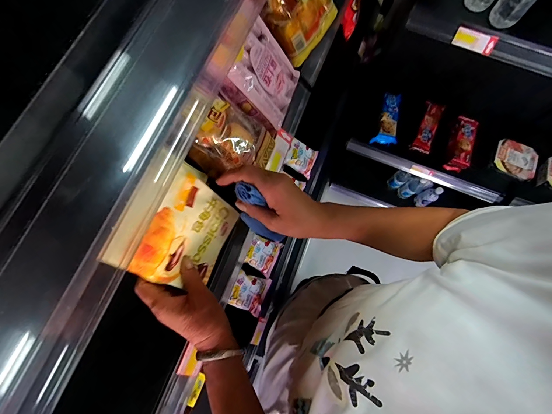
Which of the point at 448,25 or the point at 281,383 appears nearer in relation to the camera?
the point at 281,383

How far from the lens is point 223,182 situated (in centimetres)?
38.8

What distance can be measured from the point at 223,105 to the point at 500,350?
1.350 ft

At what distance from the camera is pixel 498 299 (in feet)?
0.643

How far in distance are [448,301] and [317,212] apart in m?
0.189

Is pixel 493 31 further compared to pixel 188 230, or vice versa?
pixel 493 31

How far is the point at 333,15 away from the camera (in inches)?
23.76

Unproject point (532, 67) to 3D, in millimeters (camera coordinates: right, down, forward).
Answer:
(624, -340, 694)

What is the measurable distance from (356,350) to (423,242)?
0.721 feet

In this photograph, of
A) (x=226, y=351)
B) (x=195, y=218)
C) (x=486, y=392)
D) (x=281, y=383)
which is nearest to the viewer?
(x=486, y=392)

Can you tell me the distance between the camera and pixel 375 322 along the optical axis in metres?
0.275

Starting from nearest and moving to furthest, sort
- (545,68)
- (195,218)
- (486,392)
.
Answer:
(486,392) → (195,218) → (545,68)

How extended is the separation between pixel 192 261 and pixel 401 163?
1.096m

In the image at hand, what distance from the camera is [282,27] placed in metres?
0.522

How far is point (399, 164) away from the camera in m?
1.239

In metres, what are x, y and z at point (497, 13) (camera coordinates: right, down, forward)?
(0.534, -0.467, 0.690)

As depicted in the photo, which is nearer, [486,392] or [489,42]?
[486,392]

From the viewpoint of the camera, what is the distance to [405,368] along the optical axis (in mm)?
222

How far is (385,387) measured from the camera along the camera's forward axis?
0.760 feet

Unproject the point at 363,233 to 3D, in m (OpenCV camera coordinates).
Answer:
(0.124, 0.037, 0.402)

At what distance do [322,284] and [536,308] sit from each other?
1.266 ft

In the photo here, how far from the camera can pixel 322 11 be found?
22.71 inches

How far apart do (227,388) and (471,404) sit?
0.253 m
